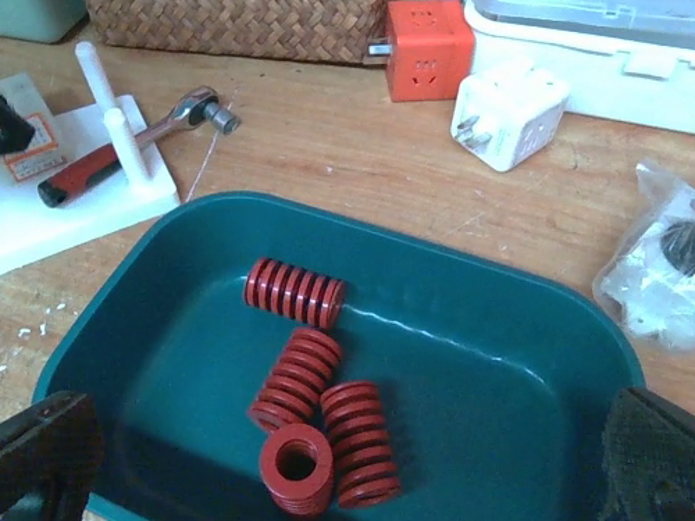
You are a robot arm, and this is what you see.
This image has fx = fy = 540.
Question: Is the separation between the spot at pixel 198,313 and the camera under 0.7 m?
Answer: yes

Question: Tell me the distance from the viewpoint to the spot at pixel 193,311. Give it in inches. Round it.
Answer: Estimated at 12 in.

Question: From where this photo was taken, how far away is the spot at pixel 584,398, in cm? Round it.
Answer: Estimated at 27 cm.

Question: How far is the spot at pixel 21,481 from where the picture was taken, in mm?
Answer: Looks like 77 mm.

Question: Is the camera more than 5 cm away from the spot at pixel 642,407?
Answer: yes

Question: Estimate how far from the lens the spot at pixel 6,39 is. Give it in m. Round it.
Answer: Approximately 0.48 m.

